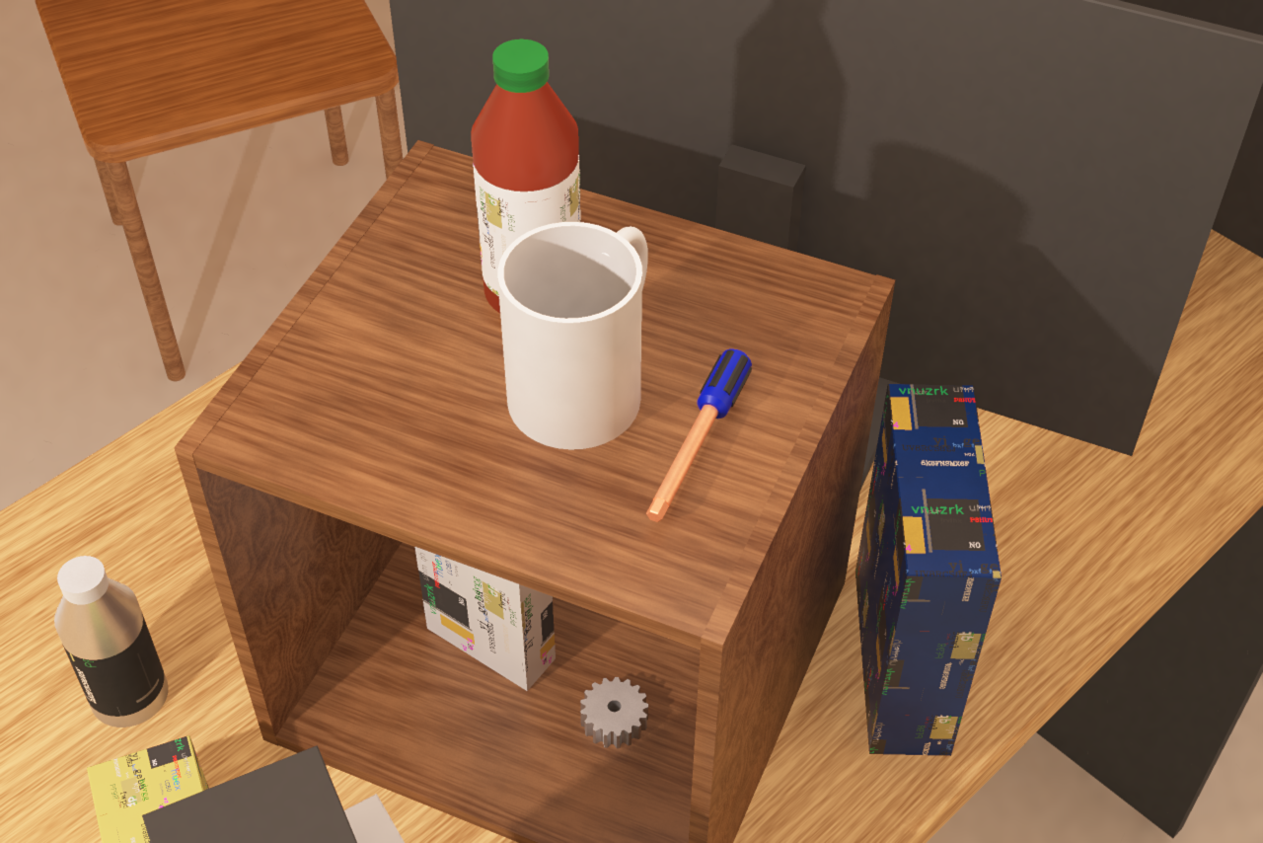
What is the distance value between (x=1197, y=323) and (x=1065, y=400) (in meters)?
0.299

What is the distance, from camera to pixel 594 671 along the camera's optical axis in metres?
1.235

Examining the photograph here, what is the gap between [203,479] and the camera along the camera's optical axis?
0.988m

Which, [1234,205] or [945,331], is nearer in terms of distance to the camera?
[945,331]

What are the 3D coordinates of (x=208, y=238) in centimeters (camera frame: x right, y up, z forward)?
(-69.6, 30.1, 283.0)

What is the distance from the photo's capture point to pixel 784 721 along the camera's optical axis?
1.219 meters

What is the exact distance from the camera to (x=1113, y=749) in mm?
2118

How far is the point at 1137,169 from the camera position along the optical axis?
1.083 m

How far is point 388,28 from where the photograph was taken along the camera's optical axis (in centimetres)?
320.7

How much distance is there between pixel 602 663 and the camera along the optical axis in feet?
4.066

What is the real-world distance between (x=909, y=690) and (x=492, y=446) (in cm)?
35.3

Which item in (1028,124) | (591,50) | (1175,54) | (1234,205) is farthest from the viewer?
(1234,205)

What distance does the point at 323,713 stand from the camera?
1211 millimetres

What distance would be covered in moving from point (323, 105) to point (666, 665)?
1354 mm

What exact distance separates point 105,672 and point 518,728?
28.4 centimetres

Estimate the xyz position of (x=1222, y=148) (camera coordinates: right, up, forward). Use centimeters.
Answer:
(36.0, 16.6, 104.7)

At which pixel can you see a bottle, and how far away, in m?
[109,645], 1.144 m

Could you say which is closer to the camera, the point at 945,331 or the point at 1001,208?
the point at 1001,208

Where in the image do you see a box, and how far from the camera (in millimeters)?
(925, 569), 1047 millimeters
